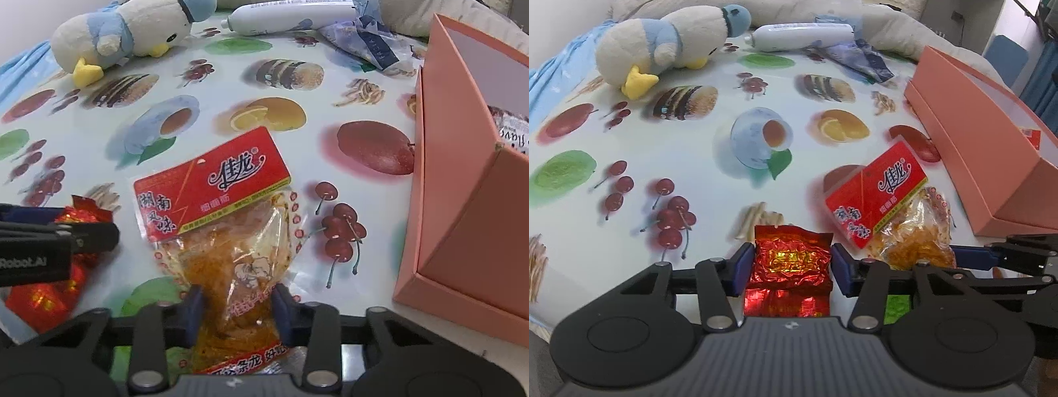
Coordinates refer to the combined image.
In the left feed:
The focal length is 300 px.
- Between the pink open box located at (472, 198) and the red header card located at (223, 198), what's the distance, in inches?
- Measured in 3D, the distance from the pink open box located at (472, 198) to the red header card located at (223, 198) is 5.1 inches.
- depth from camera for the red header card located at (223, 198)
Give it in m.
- The depth of the red header card located at (223, 198) is 0.172 metres.
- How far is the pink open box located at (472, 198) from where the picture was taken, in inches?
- In camera coordinates, the pink open box located at (472, 198) has a depth of 3.6 inches.
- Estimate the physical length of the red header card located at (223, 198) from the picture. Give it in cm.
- The estimate for the length of the red header card located at (223, 198) is 9.2 centimetres.
